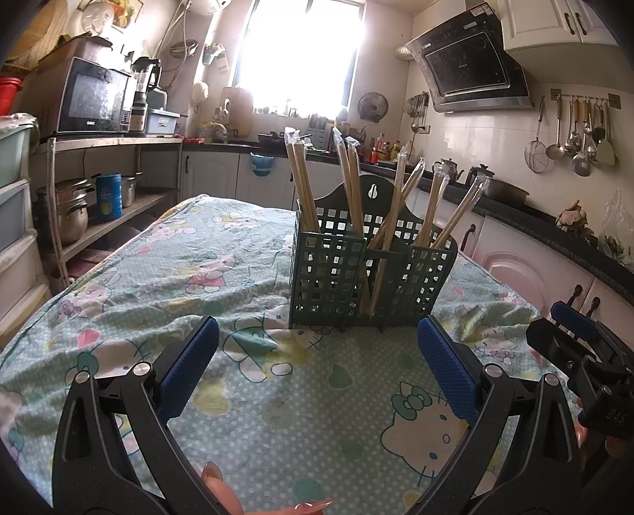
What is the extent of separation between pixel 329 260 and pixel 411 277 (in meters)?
0.094

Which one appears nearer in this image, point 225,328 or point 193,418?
point 193,418

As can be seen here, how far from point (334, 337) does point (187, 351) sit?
0.189m

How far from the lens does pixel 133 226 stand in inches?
41.29

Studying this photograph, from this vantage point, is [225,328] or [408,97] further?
[408,97]

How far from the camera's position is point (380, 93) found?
6.345 feet

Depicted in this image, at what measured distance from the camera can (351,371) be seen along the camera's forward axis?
20.4 cm

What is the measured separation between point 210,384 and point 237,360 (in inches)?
1.42

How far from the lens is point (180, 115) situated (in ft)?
4.462

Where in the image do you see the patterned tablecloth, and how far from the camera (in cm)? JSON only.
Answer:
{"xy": [167, 277], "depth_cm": 28.2}

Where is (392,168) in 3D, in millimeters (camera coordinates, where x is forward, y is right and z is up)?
(1302, 437, 484)

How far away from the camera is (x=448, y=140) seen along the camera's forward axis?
4.686 ft

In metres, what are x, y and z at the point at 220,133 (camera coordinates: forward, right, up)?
(1.730, -0.792, 0.983)

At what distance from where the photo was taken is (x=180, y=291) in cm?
26.3

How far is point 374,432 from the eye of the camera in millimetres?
145

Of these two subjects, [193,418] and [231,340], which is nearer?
[193,418]

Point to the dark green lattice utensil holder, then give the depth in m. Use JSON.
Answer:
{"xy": [369, 277], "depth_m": 0.249}

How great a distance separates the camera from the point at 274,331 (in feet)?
0.782

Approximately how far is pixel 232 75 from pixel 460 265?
235.3 cm
